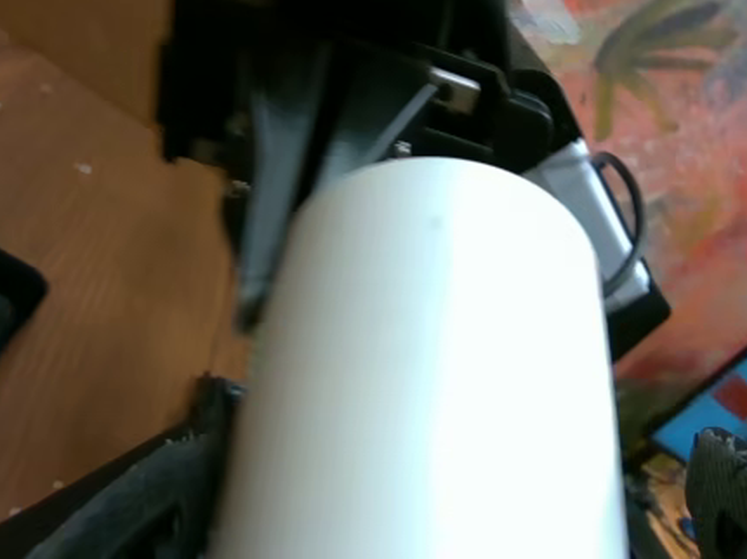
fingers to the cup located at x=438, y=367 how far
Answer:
about 0.024m
